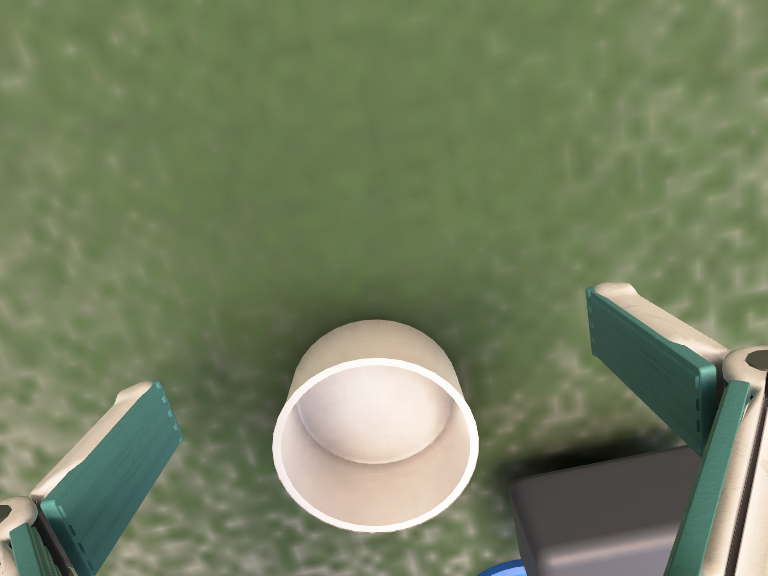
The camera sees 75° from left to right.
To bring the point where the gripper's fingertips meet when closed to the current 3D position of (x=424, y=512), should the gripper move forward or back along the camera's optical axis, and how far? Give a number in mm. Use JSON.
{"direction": "forward", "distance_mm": 93}

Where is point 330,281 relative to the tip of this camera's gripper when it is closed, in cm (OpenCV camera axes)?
(-2.7, -3.0, 10.8)

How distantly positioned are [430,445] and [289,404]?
0.108 metres

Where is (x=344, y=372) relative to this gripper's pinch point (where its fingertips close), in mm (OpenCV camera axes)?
(-21, 23, 123)

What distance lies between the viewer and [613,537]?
0.765 feet

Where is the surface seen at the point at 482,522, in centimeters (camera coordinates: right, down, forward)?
(6.6, 15.7, 33.4)

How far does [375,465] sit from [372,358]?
11.0 centimetres

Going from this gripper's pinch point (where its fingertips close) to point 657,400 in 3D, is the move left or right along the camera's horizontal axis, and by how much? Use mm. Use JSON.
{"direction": "right", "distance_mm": 74}

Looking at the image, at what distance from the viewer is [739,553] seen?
7.2cm

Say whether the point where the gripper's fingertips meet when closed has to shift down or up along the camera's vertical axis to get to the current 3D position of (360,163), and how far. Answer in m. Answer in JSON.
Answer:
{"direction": "up", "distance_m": 0.091}

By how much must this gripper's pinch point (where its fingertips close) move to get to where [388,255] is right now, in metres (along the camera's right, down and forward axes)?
(0.005, -0.044, 0.105)

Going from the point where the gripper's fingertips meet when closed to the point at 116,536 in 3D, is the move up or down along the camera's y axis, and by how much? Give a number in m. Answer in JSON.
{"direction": "down", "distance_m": 0.039}

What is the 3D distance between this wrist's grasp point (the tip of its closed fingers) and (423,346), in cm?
9.8

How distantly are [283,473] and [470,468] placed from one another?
95 millimetres

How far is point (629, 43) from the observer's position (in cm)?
24.5

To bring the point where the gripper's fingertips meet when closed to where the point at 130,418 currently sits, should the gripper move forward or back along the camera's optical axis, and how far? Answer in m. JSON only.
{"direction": "back", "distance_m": 0.021}

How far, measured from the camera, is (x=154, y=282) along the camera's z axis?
0.907 feet

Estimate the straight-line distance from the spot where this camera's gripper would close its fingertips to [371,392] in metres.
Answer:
0.133

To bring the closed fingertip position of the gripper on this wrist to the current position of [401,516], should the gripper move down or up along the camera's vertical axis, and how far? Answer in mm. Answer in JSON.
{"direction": "down", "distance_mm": 97}

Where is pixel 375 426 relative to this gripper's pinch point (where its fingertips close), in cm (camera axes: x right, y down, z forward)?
(-0.3, 5.9, 13.5)
